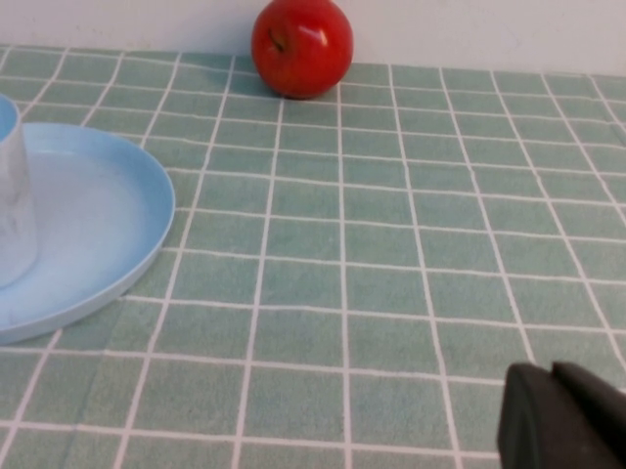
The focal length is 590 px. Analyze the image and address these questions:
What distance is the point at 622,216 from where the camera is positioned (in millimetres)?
419

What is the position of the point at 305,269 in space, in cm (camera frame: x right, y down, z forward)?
(0.0, 1.7, 35.6)

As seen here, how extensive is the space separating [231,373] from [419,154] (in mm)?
243

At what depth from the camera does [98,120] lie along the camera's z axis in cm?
45.8

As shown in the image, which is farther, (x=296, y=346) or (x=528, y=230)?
(x=528, y=230)

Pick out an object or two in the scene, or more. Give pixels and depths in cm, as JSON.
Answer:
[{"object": "plate", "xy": [109, 216], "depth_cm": 37.3}]

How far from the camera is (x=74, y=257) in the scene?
13.60 inches

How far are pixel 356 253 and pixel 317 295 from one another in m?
0.04

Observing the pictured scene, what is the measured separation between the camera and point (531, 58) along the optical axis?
57.1 cm

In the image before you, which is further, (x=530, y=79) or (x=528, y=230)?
(x=530, y=79)

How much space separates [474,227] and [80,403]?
26.3 cm

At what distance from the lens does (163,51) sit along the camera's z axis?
0.55 metres

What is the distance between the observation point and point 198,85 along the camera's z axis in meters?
0.51

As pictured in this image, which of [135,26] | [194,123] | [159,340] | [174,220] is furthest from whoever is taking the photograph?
[135,26]

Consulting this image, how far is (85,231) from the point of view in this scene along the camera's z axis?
1.188ft

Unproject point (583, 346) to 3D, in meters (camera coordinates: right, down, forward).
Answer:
(0.155, 0.059, 0.332)

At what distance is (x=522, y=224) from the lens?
40.3 centimetres

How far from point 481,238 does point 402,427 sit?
154 millimetres
